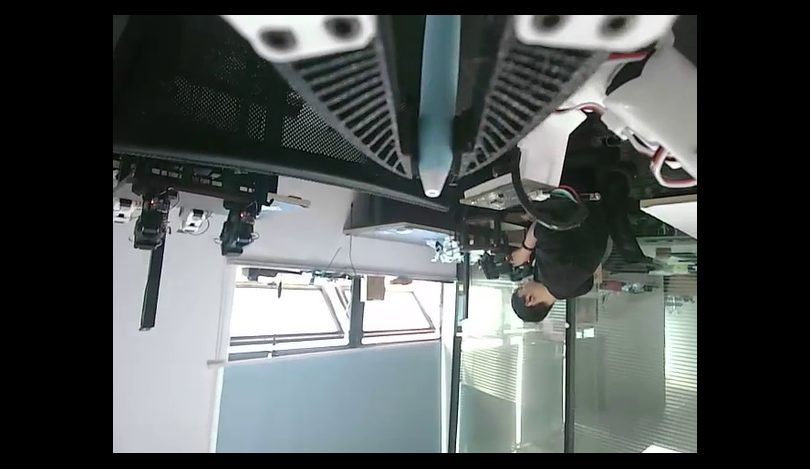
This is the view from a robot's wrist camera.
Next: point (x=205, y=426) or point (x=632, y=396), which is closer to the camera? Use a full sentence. In the comparison between point (x=205, y=426) and point (x=632, y=396), the closer to the camera is point (x=205, y=426).
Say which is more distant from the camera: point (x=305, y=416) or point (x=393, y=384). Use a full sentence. From the camera's viewpoint, the farther of point (x=305, y=416) and point (x=393, y=384) is point (x=393, y=384).
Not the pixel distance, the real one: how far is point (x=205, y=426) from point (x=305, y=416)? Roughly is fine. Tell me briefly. distance from point (x=205, y=426) to point (x=305, y=416) is roughly 0.6 metres
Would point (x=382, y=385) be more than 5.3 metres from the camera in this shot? nope
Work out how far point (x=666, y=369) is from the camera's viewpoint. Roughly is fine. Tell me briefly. The camera is separated from point (x=666, y=369) by 2.6 metres.
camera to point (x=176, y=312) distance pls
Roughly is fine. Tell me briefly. The scene depth at point (x=176, y=312) is 2.1 metres.
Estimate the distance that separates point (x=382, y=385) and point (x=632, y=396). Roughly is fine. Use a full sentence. The actual distance between point (x=382, y=385) and point (x=632, y=396) is close to 1.7 metres.
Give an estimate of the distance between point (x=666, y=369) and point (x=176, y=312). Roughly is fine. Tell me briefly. The distance of point (x=666, y=369) from point (x=176, y=312) is about 2.9 metres.
